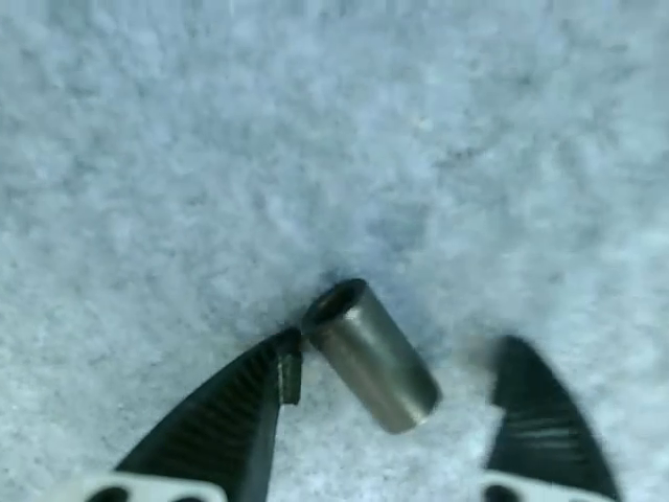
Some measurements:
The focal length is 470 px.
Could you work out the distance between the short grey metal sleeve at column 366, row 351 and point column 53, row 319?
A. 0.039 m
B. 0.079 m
B
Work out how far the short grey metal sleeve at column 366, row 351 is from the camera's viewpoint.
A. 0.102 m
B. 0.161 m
A
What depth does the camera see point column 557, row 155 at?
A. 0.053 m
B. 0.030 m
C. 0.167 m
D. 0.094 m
D
